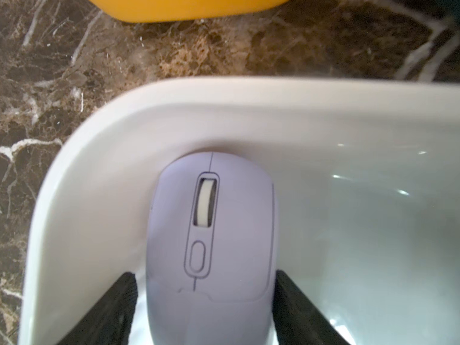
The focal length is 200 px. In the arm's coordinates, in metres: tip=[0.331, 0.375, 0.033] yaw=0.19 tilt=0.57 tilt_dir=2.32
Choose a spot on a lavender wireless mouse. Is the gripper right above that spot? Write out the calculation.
Lavender wireless mouse: at (213, 225)
Where the gripper would land: (215, 264)
Gap right in the picture ≈ 0.009 m
Gap up in the picture ≈ 0.029 m
Picture right, in the arm's axes = (cos(yaw), sin(yaw)) = (cos(0.19), sin(0.19)) = (0.982, 0.189)
Picture up, in the arm's axes = (-sin(yaw), cos(yaw)) = (-0.189, 0.982)
Move = gap right × picture right + gap up × picture up = 0.009 × (0.982, 0.189) + 0.029 × (-0.189, 0.982) = (0.003, 0.030) m
Target = tip + move = (0.331, 0.375) + (0.003, 0.030) = (0.334, 0.405) m
Distance to move = √(0.003² + 0.030²) = 0.030 m
Lined up (within 0.02 m)? 0.030 ≥ 0.02, so no
